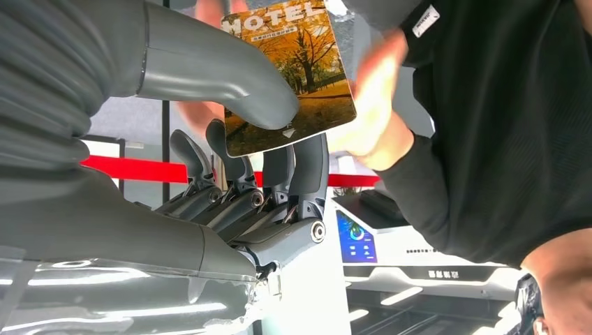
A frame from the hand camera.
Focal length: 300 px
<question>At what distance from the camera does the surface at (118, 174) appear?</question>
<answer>roughly 611mm</answer>
